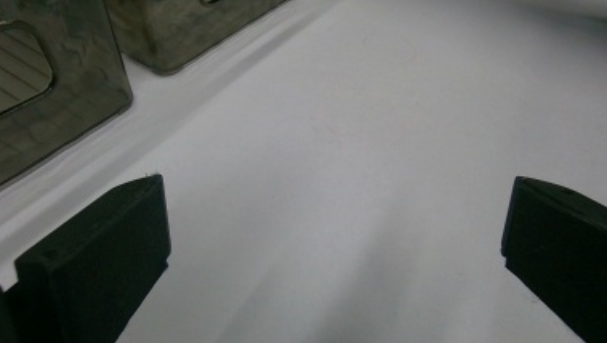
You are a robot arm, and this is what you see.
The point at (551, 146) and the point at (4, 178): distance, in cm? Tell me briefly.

Measured point to point, the point at (551, 146) and the point at (4, 178) are 28.9 cm apart.

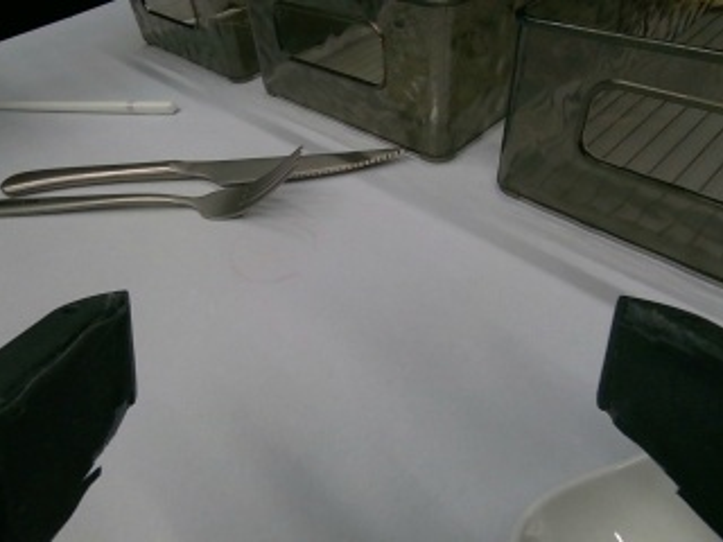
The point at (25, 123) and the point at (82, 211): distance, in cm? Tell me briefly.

Measured point to point, the point at (25, 123) and the point at (82, 211) are 14.3 cm apart.

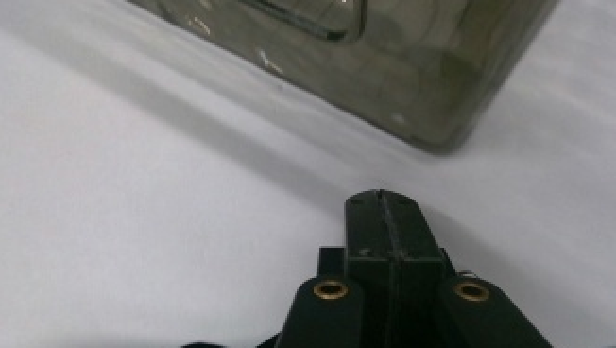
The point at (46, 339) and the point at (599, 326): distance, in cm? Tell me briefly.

Measured point to point, the point at (46, 339) and the point at (599, 326) are 14.3 cm apart.

